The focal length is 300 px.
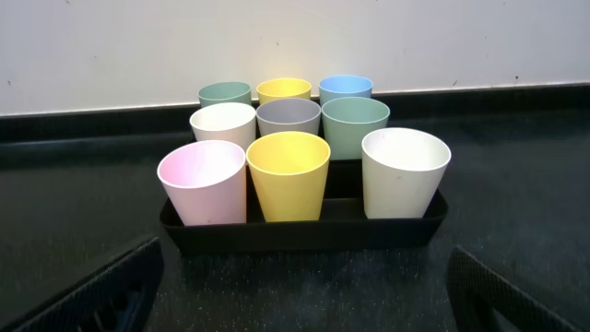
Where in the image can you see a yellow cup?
(288, 173)

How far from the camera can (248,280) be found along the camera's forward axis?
0.27 meters

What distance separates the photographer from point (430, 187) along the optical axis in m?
0.26

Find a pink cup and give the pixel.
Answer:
[203,180]

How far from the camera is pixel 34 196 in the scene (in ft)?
1.27

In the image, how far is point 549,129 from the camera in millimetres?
483

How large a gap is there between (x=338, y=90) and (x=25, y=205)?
1.425 ft

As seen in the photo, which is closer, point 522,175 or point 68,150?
point 522,175

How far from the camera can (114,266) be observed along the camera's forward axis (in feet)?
0.25

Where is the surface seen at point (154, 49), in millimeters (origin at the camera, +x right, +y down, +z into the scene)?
(-207, -181, 458)

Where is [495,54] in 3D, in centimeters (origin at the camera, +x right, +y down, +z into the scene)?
(34.8, -18.8, 49.7)

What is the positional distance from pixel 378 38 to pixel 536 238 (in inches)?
13.43

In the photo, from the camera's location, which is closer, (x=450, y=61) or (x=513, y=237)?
(x=513, y=237)

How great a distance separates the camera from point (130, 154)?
0.47m

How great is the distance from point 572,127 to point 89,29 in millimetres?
777

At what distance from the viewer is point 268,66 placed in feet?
1.57

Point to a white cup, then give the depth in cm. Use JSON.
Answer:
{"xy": [404, 171], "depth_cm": 24.2}

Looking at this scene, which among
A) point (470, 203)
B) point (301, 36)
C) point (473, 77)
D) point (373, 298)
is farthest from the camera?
point (473, 77)

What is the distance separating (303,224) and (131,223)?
0.20 meters

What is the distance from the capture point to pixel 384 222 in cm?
26.5
